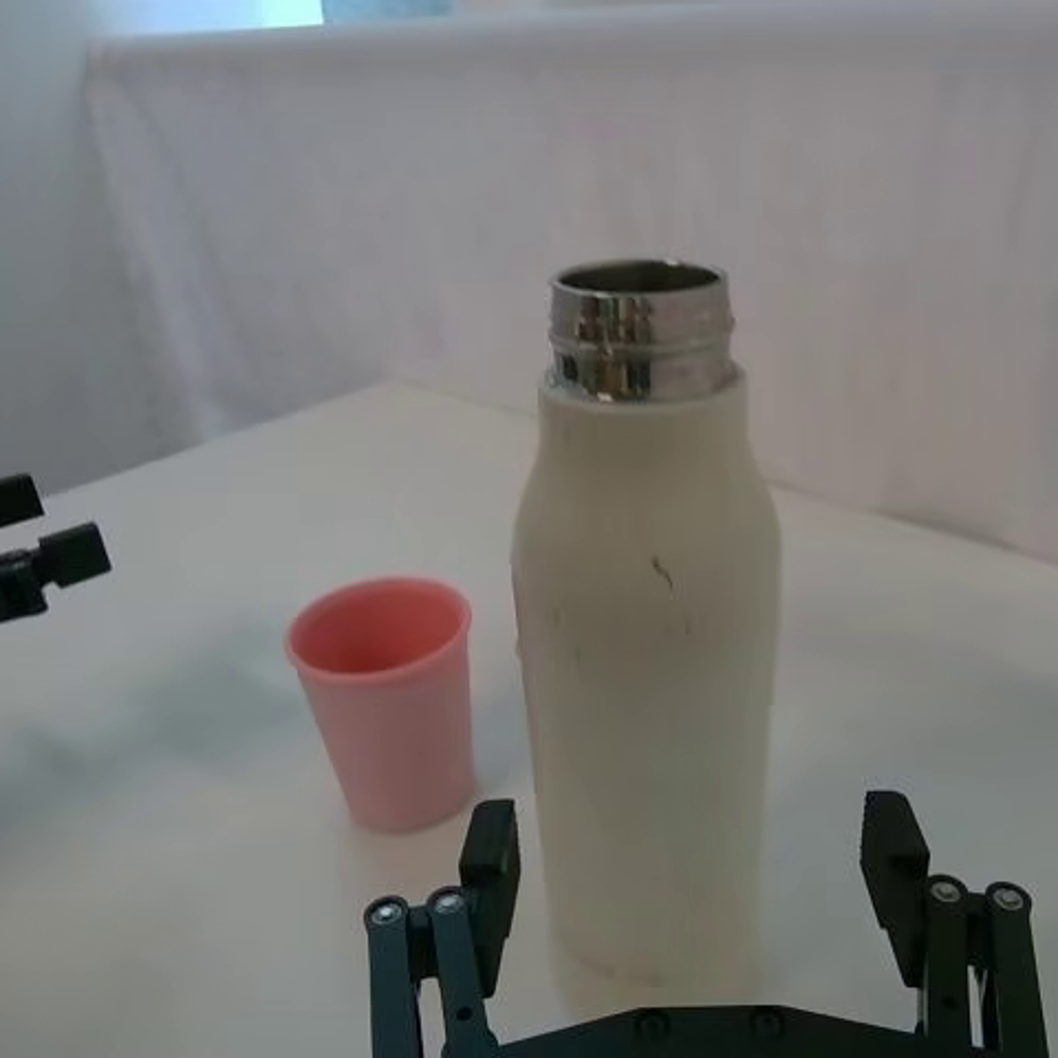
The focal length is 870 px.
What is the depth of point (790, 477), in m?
0.61
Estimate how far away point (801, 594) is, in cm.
49.7
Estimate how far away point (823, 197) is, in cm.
50.6
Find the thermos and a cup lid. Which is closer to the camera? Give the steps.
Thermos: pixel (644, 664), depth ≈ 20.0 cm
Cup lid: pixel (384, 706), depth ≈ 30.2 cm
Comparison: 20.0 < 30.2
Closer to the camera: thermos
